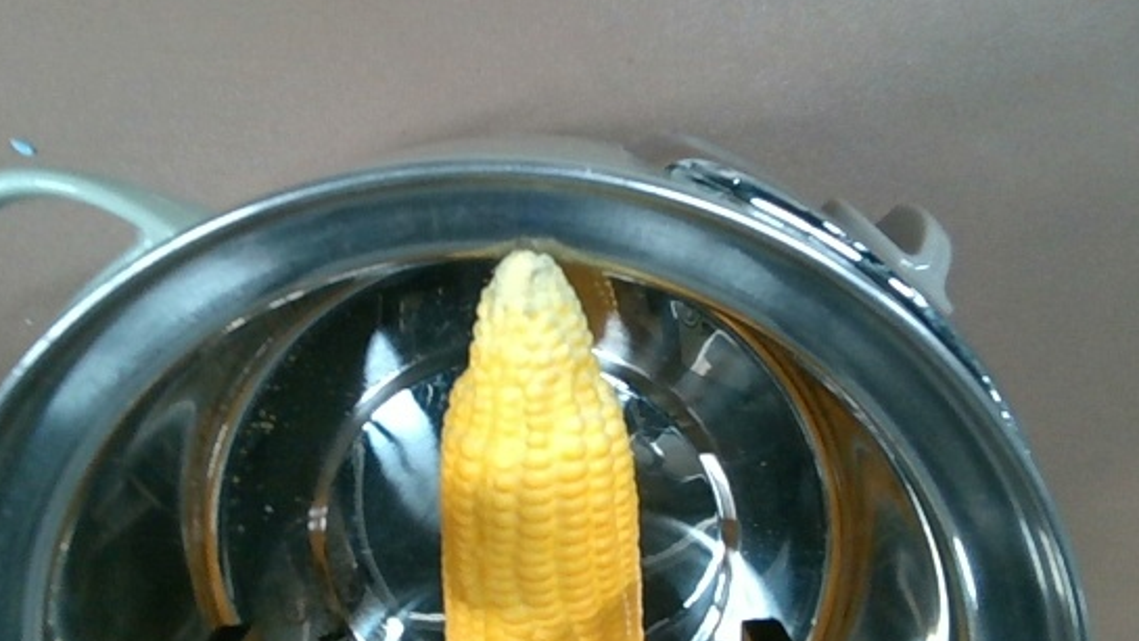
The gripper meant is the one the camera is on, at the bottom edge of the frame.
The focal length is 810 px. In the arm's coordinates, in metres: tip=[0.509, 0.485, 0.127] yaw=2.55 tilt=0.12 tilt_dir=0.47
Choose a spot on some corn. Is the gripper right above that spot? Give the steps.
Corn: pixel (542, 614)
Spot straight below the gripper: (511, 600)
Error right in the image ≈ 0.006 m
Error up in the image ≈ -0.004 m
Image right, in the arm's axes = (cos(yaw), sin(yaw)) = (cos(2.55), sin(2.55)) = (-0.830, 0.558)
Image up, in the arm's axes = (-sin(yaw), cos(yaw)) = (-0.558, -0.830)
Move = error right · image right + error up · image up = 0.006 · (-0.830, 0.558) + (-0.004) · (-0.558, -0.830) = (-0.003, 0.007) m
New position = tip + move = (0.509, 0.485) + (-0.003, 0.007) = (0.506, 0.492) m
Length of the move = √((-0.003)² + 0.007²) = 0.008 m
Lined up (within 0.02 m)? 0.008 < 0.02, so yes
